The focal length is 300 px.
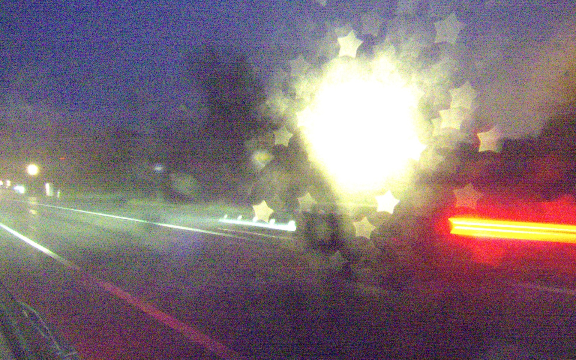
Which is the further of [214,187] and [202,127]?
[202,127]

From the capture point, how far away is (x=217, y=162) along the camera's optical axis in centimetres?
4092

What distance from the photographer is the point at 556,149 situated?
2580 cm

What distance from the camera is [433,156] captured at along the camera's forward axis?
190 feet

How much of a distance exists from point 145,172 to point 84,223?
3141 cm

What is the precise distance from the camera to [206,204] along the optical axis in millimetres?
18085

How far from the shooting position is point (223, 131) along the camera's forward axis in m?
41.9

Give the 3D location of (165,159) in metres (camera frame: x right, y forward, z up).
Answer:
(-14.81, 37.58, 2.43)

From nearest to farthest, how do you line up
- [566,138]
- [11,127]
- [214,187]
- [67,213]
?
1. [11,127]
2. [67,213]
3. [566,138]
4. [214,187]

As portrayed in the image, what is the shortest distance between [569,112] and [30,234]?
4466 centimetres

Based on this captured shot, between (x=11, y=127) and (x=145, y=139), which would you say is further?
(x=145, y=139)

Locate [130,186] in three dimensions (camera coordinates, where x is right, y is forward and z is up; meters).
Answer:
(-19.88, 38.92, -0.94)

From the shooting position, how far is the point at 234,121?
1473 inches

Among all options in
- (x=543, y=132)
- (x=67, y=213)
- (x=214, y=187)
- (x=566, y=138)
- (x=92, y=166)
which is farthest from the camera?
(x=92, y=166)

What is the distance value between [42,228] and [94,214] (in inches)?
218

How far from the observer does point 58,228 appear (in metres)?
11.0

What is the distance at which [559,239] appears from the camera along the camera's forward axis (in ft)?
7.93

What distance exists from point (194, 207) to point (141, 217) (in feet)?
11.7

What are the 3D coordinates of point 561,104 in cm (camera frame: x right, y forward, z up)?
(3124, 3369, 811)

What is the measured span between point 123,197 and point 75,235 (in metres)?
30.3

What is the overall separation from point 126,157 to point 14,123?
49598 mm

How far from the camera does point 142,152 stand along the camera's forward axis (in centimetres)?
4649

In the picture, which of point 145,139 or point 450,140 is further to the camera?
point 450,140
